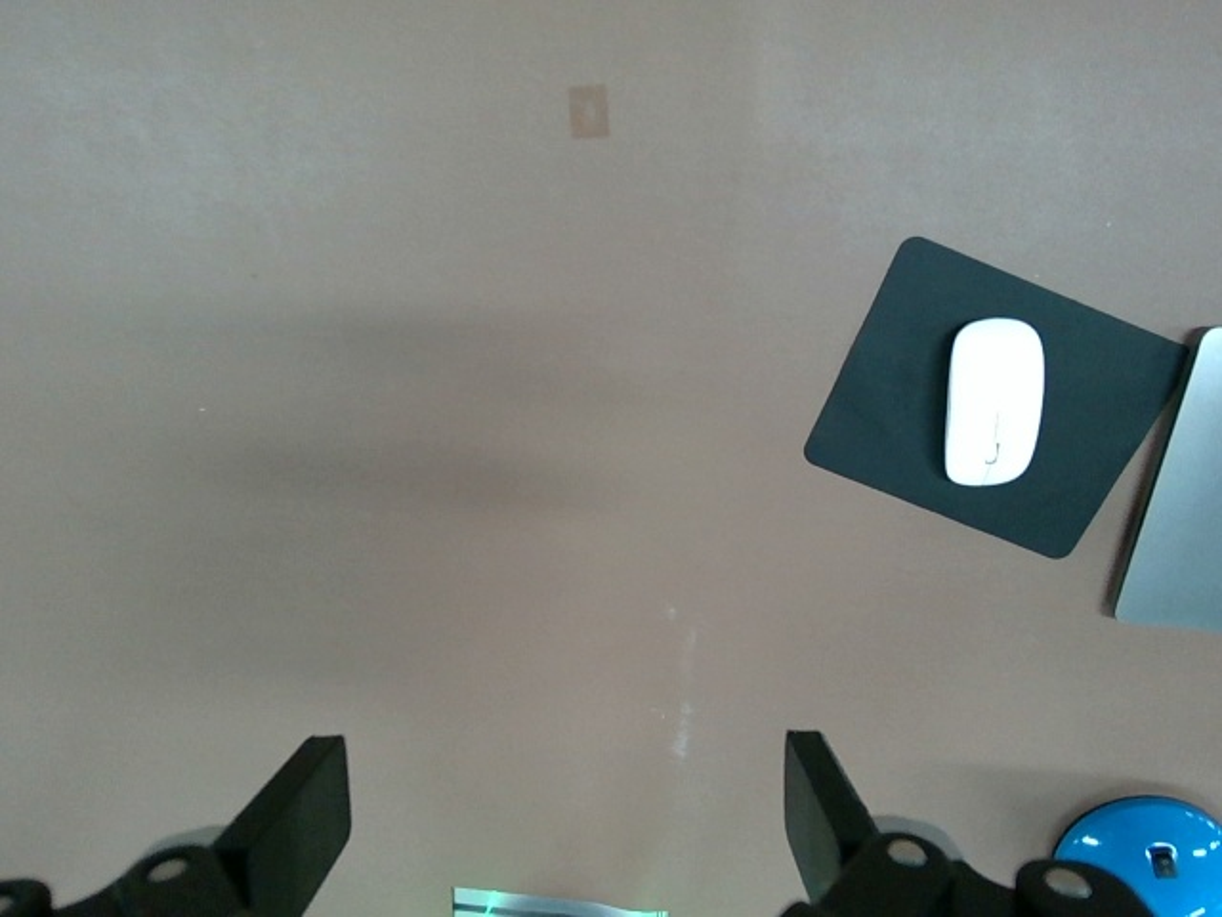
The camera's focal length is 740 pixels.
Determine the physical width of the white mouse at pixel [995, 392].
Around 5.9 centimeters across.
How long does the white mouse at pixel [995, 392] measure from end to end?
close to 10.9 centimeters
